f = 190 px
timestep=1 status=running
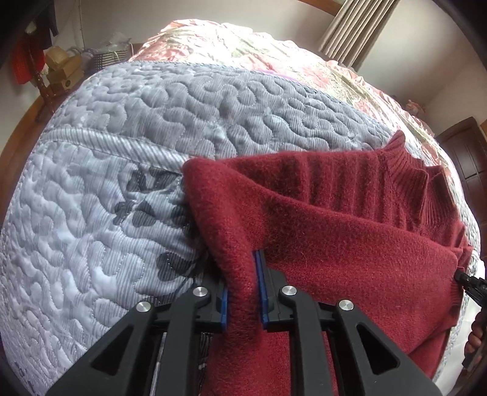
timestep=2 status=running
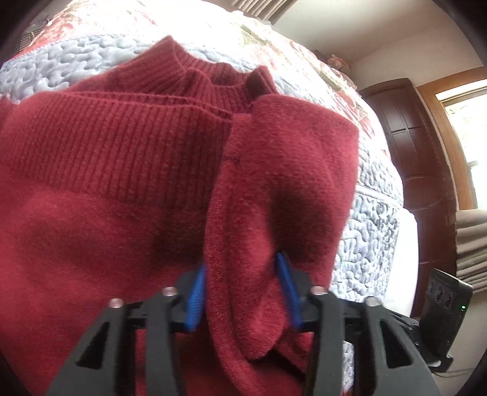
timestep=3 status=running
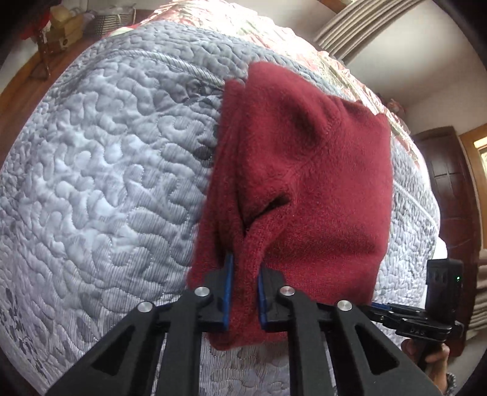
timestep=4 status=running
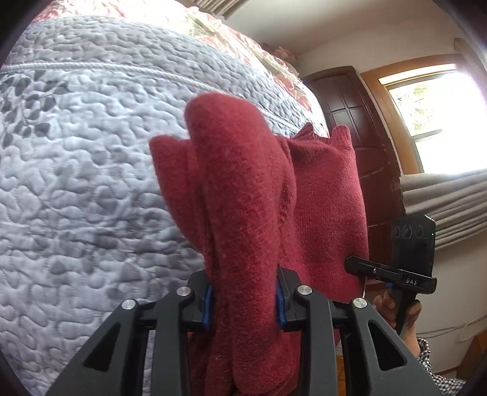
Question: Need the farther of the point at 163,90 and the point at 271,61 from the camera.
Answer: point at 271,61

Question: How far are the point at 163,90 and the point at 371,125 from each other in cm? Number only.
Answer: 145.5

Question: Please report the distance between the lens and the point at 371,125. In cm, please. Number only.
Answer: 106.6

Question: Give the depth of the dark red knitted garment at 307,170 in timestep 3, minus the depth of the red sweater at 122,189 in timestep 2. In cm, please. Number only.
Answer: 2.7

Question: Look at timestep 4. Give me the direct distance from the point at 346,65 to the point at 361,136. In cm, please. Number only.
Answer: 77.9

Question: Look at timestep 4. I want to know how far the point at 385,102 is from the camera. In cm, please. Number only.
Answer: 98.0

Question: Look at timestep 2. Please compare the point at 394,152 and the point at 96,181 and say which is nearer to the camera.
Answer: point at 96,181

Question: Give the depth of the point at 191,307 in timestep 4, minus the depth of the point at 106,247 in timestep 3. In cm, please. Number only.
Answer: -3.7

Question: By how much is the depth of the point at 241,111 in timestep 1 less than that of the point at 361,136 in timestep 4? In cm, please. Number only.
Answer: 96.6

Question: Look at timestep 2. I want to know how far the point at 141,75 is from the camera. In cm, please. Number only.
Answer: 10.4

